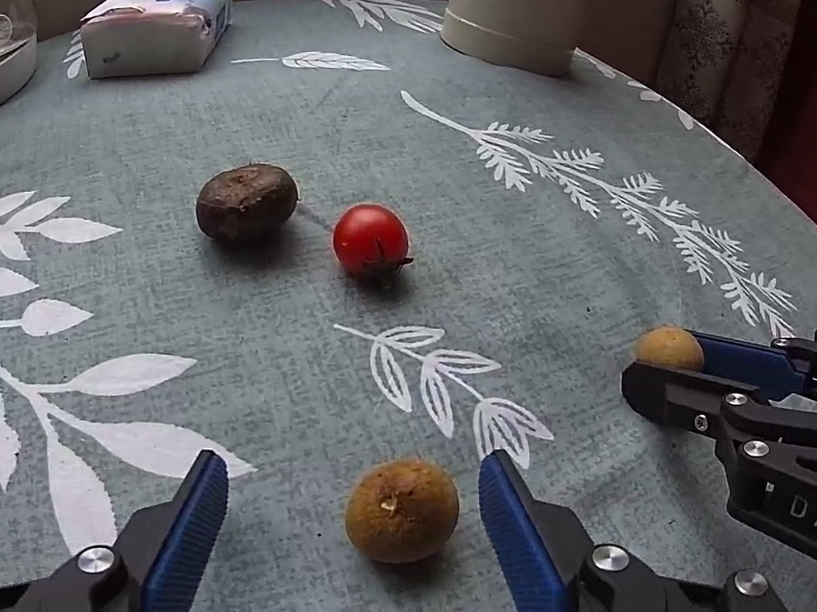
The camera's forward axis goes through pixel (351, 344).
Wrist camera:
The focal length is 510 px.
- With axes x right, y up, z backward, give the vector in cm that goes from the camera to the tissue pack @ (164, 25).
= (-12.7, 21.1, -28.5)
